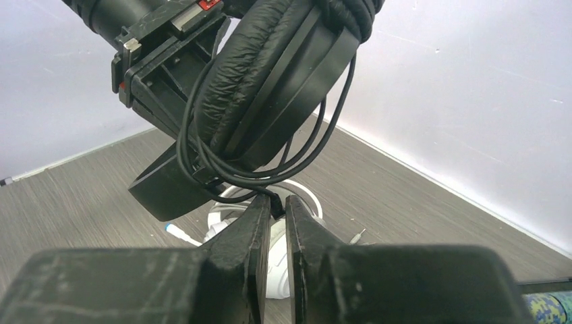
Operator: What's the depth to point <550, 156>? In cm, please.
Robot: Somewhere near 47.0 centimeters.
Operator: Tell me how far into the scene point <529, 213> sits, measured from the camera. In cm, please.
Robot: It's 52.7 centimeters away.
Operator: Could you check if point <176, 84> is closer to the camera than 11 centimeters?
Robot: no
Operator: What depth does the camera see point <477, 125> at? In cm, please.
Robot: 53.0 centimeters or so.
